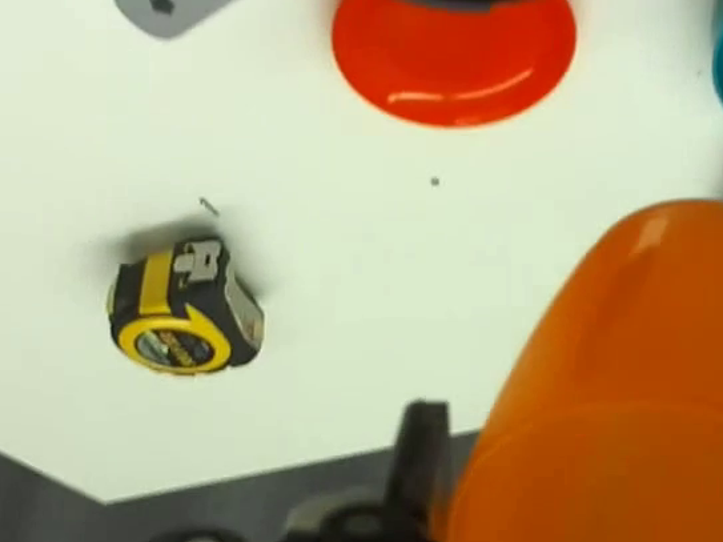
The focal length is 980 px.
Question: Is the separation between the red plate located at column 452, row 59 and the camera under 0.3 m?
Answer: No.

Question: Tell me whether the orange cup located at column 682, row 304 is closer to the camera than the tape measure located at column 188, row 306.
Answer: Yes.

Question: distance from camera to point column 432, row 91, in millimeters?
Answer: 414

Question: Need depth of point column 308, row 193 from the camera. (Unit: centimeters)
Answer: 49.9

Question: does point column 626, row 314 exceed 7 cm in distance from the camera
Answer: Yes.

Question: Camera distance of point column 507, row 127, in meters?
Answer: 0.445

